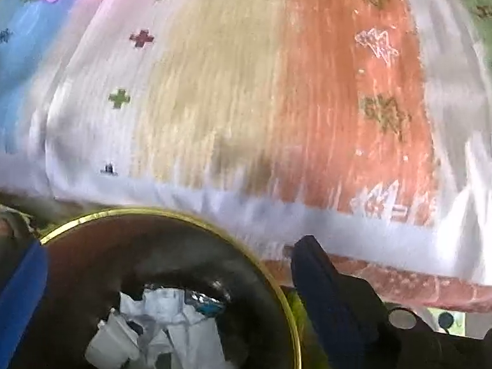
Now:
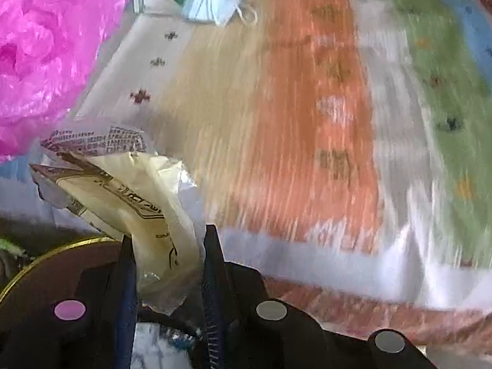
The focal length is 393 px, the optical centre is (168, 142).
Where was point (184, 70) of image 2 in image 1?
[194, 2]
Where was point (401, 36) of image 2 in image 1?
out of view
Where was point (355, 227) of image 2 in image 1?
[408, 192]
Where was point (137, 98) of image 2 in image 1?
[139, 40]
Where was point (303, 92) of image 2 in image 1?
[338, 23]
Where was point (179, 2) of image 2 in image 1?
out of view
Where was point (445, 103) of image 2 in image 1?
out of view
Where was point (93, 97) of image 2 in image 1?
[86, 43]
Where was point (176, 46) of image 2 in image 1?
out of view
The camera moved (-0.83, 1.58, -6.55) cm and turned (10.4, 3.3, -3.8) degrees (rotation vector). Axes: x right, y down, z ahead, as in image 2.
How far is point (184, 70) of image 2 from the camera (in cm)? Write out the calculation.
Same point in image 1: (194, 2)
Lens distortion: too large to triangulate
Depth by eye ~ 41.4 cm
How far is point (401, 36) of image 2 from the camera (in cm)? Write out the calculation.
Same point in image 1: out of view, so can't triangulate
Depth by eye ~ 45.6 cm
